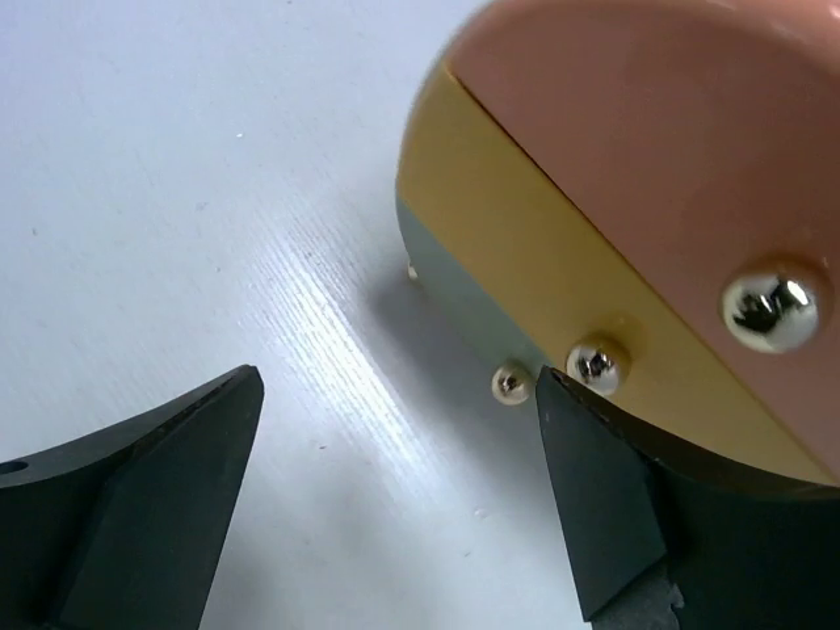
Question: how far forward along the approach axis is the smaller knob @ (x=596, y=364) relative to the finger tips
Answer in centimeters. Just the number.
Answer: 1.9

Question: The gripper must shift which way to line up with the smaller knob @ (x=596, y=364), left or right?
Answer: right

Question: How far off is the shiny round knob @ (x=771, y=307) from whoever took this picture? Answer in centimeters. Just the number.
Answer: 12.1

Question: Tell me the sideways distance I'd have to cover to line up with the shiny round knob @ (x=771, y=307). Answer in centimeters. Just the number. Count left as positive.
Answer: -8.9

